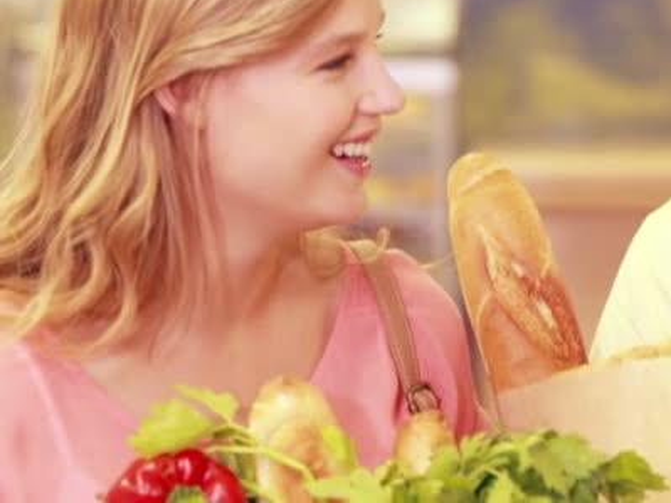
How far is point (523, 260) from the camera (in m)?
2.447
